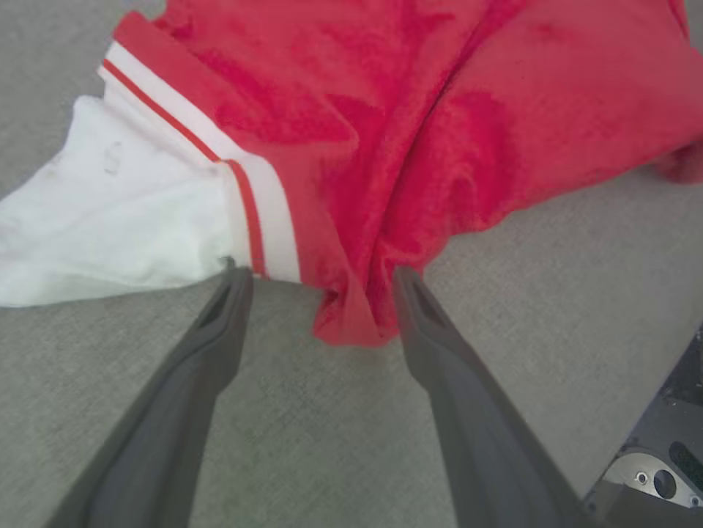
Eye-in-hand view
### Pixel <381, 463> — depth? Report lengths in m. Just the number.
0.151

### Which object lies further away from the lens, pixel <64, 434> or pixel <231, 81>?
pixel <231, 81>

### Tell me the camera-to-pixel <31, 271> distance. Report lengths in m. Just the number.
0.134

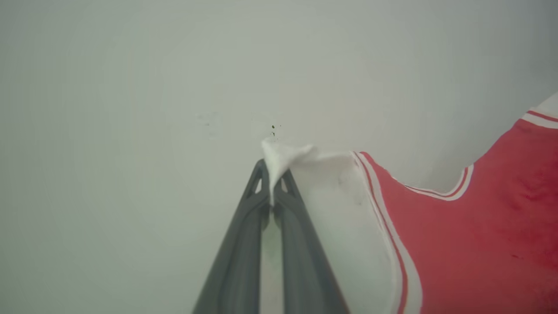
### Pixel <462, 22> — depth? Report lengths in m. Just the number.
0.342

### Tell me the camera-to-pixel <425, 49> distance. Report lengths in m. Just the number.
0.342

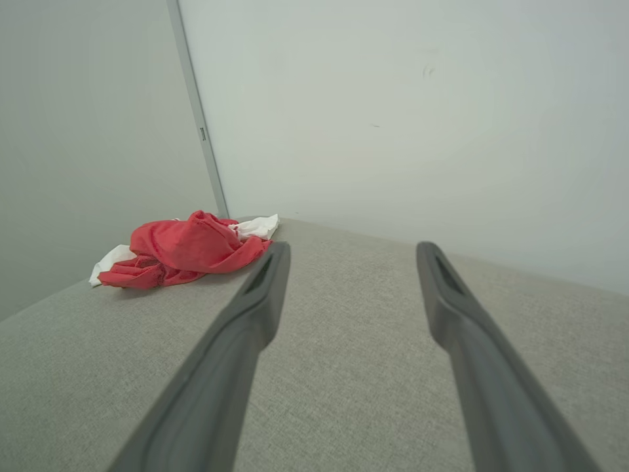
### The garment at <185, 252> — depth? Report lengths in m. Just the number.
0.401

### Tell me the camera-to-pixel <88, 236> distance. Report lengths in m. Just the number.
0.840

